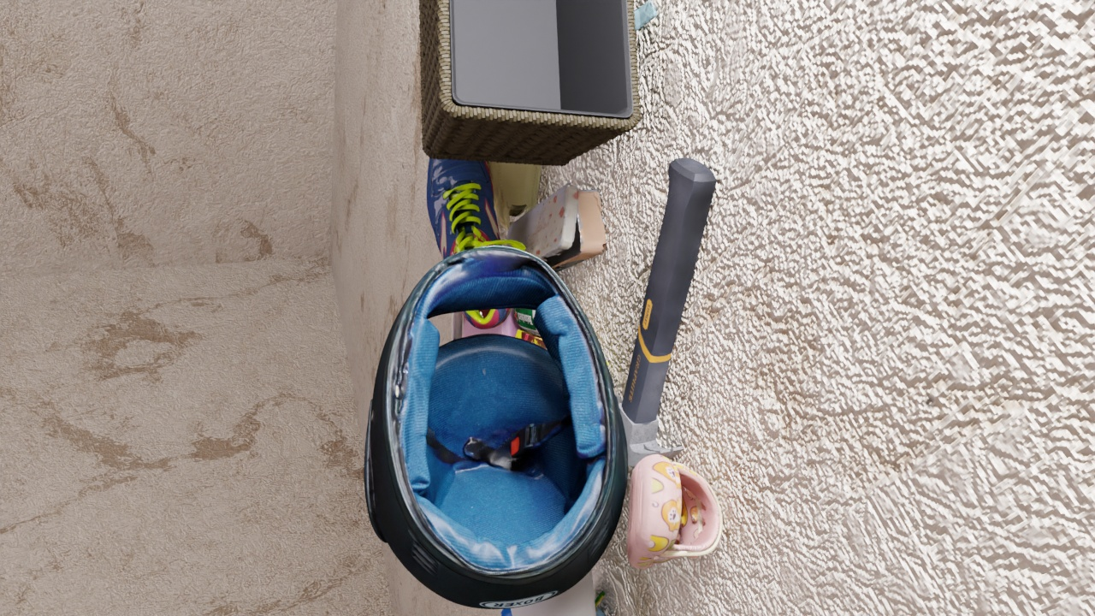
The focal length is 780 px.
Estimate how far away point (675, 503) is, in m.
0.635
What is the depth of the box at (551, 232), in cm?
93.2
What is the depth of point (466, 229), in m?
0.894
